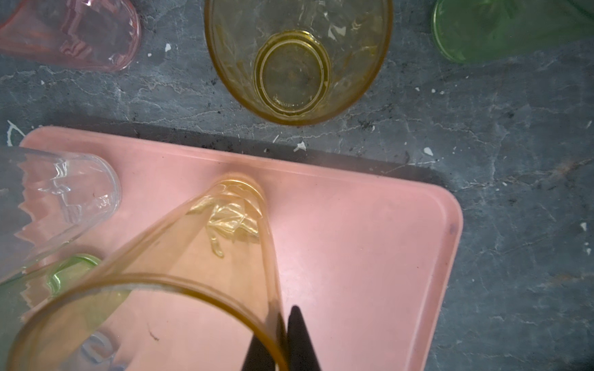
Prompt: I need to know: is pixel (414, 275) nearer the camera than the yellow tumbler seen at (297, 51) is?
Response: No.

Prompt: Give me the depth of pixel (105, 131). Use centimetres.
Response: 18.9 cm.

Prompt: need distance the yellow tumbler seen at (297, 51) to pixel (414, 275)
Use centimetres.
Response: 21.5 cm.

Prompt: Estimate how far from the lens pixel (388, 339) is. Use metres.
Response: 0.233 m.

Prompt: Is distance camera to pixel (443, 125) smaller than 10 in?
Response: Yes.

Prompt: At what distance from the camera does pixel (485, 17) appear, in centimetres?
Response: 14.1 cm.

